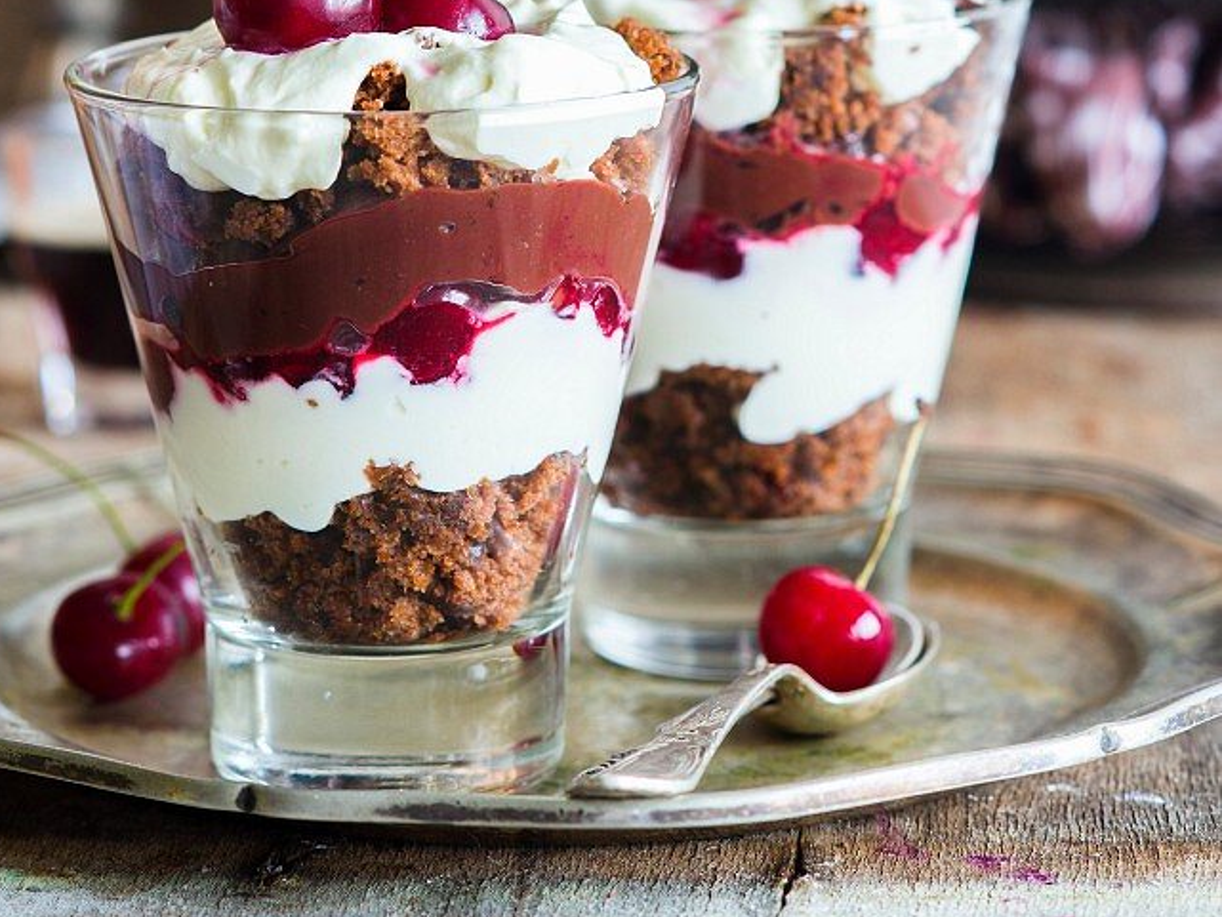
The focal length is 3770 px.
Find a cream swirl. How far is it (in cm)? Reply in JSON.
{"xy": [443, 82], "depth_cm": 49.1}
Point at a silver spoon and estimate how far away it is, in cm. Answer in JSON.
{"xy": [774, 691], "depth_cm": 54.2}
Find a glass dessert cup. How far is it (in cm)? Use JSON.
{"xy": [384, 403], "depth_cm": 49.9}
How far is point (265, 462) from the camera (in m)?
0.509
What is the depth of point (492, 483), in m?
0.510
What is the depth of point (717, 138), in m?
0.557
